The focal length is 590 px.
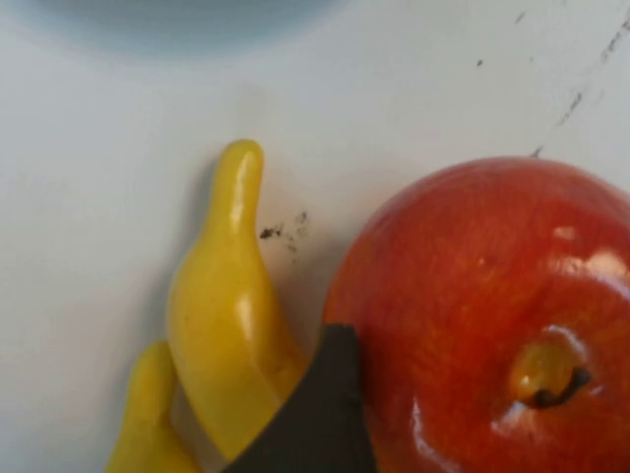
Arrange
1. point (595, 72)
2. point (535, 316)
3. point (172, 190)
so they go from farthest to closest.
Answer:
point (172, 190)
point (595, 72)
point (535, 316)

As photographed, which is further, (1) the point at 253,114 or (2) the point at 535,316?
(1) the point at 253,114

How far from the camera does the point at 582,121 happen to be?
0.538 feet

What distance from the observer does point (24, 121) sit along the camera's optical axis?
0.186 meters

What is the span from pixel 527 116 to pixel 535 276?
0.075 meters

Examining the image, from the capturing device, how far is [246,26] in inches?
6.77

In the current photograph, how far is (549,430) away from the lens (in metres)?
0.108

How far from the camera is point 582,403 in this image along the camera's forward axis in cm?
10.9

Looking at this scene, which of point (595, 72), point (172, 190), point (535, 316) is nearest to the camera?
point (535, 316)

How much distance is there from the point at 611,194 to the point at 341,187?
0.254ft

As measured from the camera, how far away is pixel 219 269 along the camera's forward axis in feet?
0.539

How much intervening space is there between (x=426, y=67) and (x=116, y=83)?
9.2 centimetres

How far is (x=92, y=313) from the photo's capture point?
194 mm

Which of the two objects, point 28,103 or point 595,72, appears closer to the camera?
point 595,72

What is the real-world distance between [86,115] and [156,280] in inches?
2.15

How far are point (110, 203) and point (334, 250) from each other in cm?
7.1

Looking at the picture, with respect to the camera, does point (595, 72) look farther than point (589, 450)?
Yes

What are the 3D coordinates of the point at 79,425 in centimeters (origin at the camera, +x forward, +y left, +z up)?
(20.1, 7.8, -6.1)

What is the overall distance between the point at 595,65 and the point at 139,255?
0.143m

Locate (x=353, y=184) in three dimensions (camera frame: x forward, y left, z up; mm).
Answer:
(175, -13, 18)

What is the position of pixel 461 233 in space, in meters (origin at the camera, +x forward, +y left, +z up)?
(0.112, -0.028, 0.002)

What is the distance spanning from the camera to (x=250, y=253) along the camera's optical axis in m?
0.168

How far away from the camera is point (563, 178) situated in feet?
0.385
